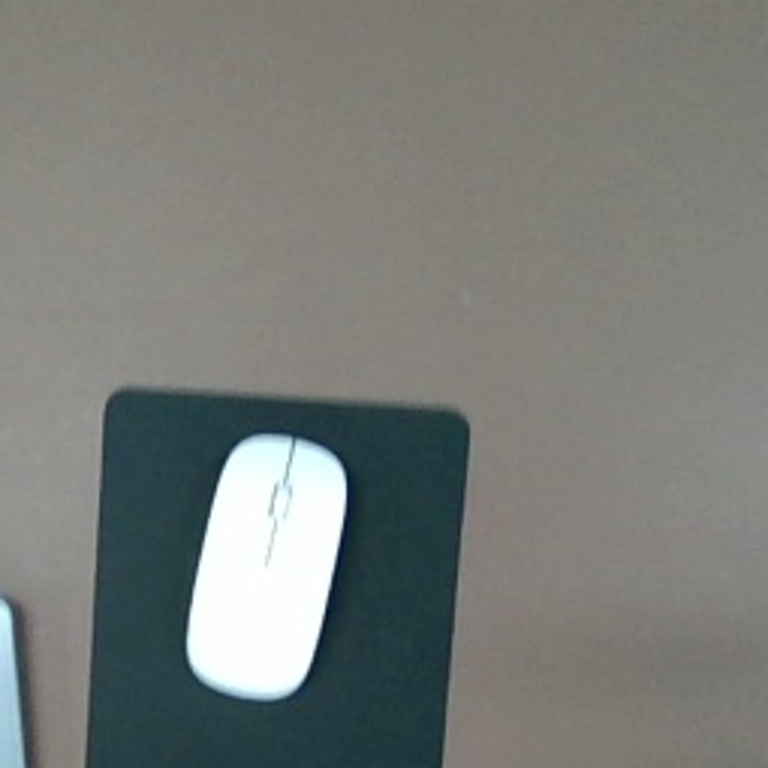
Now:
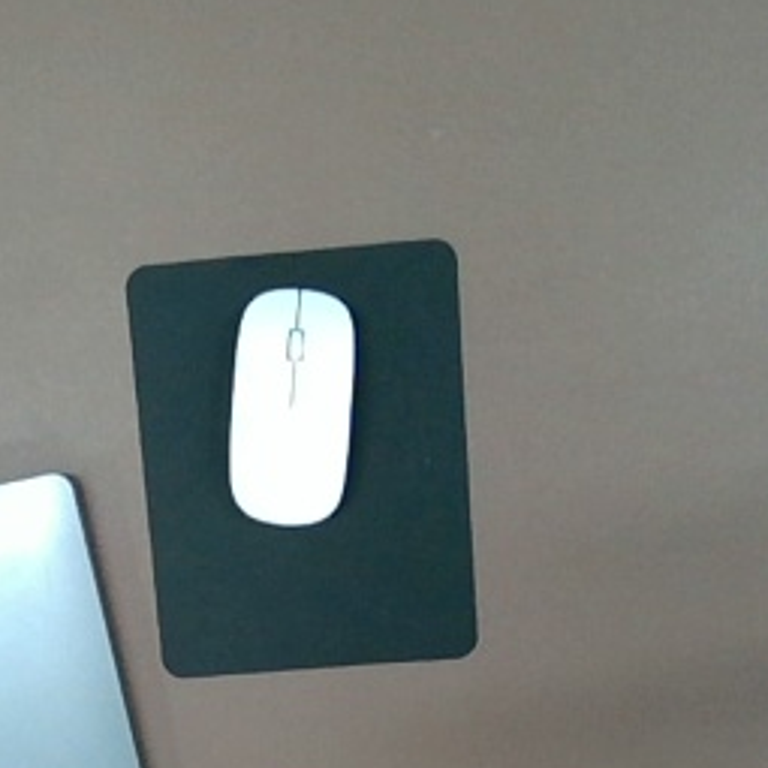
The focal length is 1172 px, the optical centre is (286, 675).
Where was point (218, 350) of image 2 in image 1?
[194, 492]
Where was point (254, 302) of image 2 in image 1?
[241, 447]
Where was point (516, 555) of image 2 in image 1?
[489, 761]
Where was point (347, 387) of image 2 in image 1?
[331, 555]
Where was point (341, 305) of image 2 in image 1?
[337, 465]
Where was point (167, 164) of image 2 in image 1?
[169, 284]
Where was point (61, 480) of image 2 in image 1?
[0, 604]
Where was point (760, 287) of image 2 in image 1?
out of view
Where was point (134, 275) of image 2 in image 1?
[115, 396]
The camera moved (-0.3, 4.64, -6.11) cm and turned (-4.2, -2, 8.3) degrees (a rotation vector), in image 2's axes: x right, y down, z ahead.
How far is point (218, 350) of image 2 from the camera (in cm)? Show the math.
In image 1: (194, 492)
Lens distortion: small
With the camera's turn undone = (194, 492) rotated by (4.2, 2, -8.3) degrees = (202, 416)
Shift in y = 416 - 350 = 66 px
Pixels from centre = 416 - 675 = -259 px
Depth = (focal length * move down - pixels from centre * move ahead) / shift = (1172 * 4.64 - (-259) * (-6.11)) / 66 = (5438.08 - 1582.49) / 66 = 3855.59 / 66 = 58.4 cm
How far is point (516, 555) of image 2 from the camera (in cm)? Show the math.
In image 1: (489, 761)
Lens distortion: small
With the camera's turn undone = (489, 761) rotated by (4.2, 2, -8.3) degrees = (535, 642)
Shift in y = 642 - 555 = 87 px
Pixels from centre = 642 - 675 = -33 px
Depth = (focal length * move down - pixels from centre * move ahead) / shift = (1172 * 4.64 - (-33) * (-6.11)) / 87 = (5438.08 - 201.63) / 87 = 5236.45 / 87 = 60.2 cm
